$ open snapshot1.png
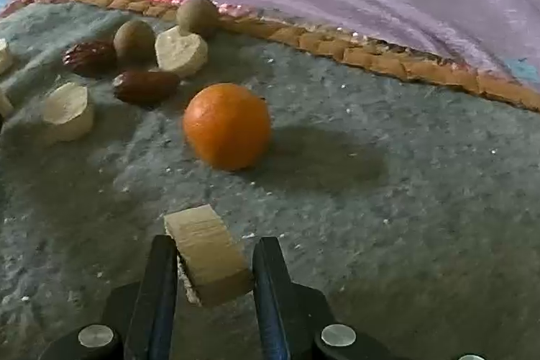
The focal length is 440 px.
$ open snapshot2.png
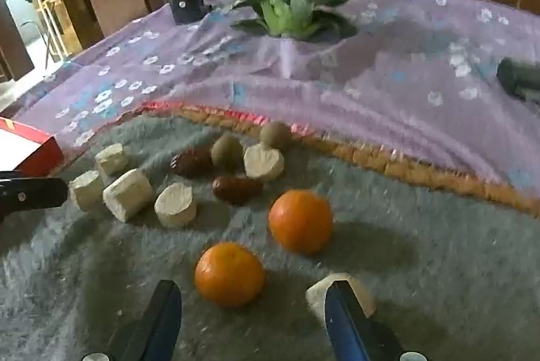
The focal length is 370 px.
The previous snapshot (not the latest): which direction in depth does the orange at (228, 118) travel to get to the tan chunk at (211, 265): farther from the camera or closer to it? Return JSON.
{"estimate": "closer"}
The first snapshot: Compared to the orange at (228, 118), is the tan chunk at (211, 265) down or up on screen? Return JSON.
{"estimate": "down"}
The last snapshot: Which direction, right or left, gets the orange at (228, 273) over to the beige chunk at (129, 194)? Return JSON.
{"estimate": "left"}
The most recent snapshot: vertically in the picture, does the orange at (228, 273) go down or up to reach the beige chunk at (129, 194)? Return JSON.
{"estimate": "up"}
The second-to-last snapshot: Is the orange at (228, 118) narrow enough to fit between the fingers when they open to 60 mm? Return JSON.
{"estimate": true}
